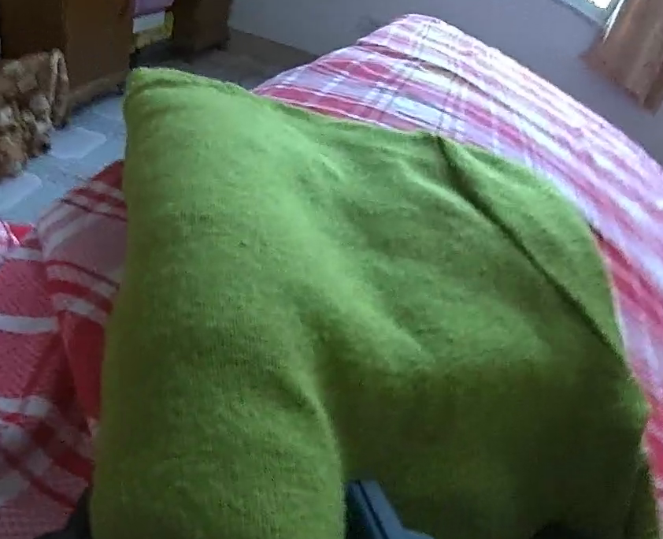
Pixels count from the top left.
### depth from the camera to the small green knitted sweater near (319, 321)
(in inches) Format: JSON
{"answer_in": 4.3}

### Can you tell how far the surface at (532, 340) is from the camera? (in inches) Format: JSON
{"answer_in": 5.7}

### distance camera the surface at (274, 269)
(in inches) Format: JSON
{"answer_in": 4.4}

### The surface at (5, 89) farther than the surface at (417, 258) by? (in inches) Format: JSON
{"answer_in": 34.5}

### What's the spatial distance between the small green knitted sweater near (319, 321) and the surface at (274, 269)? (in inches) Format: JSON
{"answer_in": 0.6}

